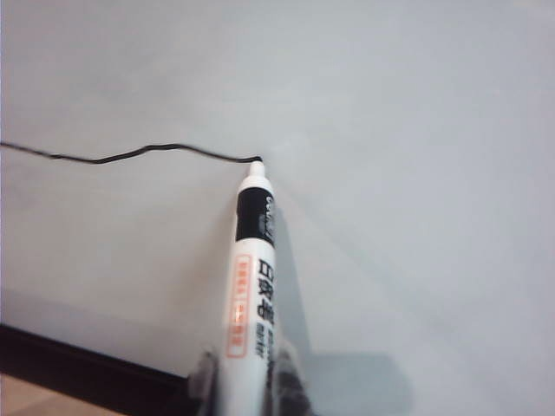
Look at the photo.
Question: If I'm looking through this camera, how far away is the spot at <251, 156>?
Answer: 7.0 inches

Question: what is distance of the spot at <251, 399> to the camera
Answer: 3.3 inches

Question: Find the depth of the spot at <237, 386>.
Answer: 3.4 inches

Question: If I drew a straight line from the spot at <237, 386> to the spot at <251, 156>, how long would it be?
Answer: 4.4 inches

